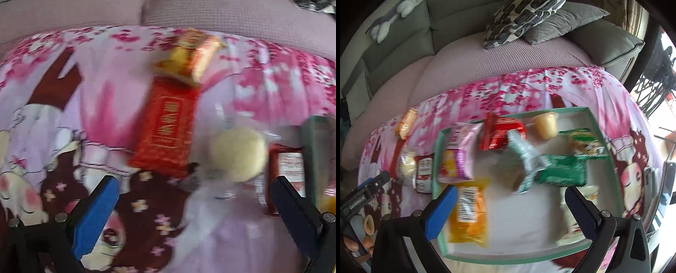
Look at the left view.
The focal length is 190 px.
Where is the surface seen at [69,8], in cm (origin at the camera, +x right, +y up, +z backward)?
(-25.1, 29.7, -33.6)

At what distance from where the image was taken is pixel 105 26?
0.945ft

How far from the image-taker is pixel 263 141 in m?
0.158

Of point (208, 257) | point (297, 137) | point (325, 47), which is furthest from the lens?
point (325, 47)

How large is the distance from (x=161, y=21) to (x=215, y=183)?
12.25 inches

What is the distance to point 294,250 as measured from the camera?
0.496ft

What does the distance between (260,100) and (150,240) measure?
0.692 ft

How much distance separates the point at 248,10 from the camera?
0.299 metres

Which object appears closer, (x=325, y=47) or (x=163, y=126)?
(x=163, y=126)

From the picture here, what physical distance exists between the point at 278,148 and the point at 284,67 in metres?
0.158

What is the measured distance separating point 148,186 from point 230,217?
9.0 cm

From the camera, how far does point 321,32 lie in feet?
0.920

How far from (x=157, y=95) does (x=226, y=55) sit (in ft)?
0.402

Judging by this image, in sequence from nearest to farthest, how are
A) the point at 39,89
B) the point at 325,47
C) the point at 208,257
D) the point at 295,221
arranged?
the point at 295,221 < the point at 208,257 < the point at 39,89 < the point at 325,47

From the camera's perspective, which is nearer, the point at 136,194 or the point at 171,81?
the point at 136,194

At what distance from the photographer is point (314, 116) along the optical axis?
180 millimetres

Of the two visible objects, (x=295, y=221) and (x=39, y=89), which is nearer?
(x=295, y=221)

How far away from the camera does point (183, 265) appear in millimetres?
158

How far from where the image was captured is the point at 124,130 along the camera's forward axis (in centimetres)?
21.0

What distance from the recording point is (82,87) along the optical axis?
0.226 metres

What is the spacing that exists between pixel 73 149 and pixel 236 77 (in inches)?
8.85

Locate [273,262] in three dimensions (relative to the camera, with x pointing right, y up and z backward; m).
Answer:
(0.108, -0.141, -0.150)

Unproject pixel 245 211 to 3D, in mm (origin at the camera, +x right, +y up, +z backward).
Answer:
(78, -80, -174)
